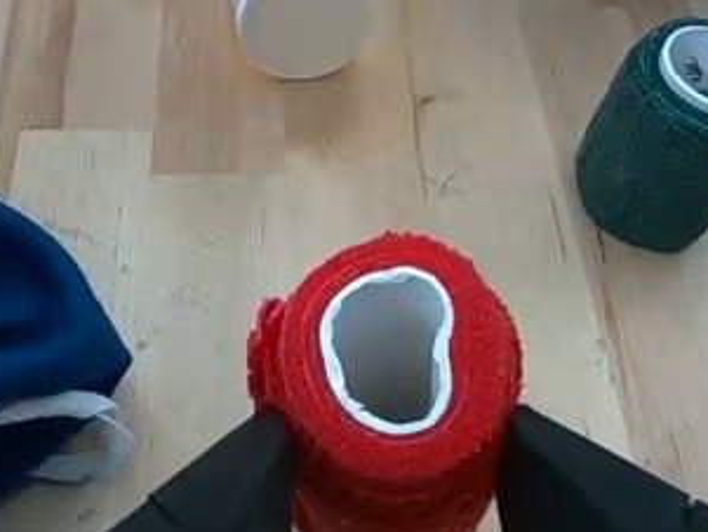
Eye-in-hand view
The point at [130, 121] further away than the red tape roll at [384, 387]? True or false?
True.
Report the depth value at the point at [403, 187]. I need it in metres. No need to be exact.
About 0.25 m.
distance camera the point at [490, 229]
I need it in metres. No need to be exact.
About 0.24 m.
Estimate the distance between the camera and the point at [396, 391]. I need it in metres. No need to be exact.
About 0.11 m.
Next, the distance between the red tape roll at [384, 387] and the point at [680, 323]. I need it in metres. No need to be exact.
About 0.15 m.
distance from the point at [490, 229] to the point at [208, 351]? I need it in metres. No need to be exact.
About 0.10 m.
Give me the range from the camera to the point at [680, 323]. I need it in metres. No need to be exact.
About 0.23 m.
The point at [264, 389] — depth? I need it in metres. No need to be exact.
About 0.10 m.
